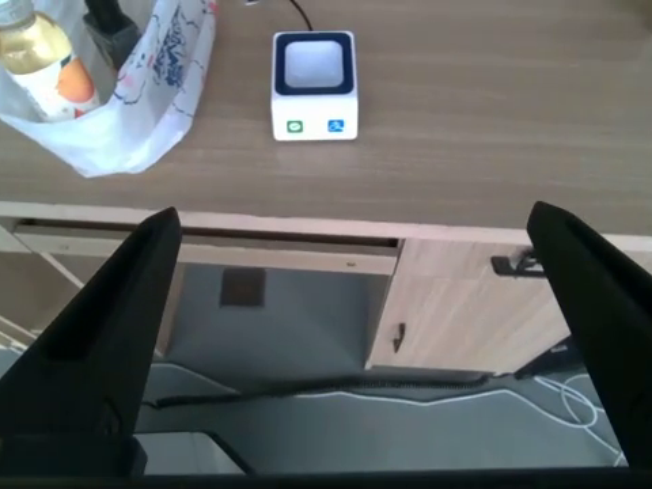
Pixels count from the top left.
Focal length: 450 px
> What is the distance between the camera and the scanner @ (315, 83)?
47.7 centimeters
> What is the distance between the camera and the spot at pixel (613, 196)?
47.6 centimeters
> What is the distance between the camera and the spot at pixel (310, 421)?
101.3 centimeters
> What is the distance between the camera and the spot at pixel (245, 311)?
114.0 centimeters
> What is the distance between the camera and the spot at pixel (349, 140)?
50.6 centimeters
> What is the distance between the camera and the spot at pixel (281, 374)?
106.3 centimeters
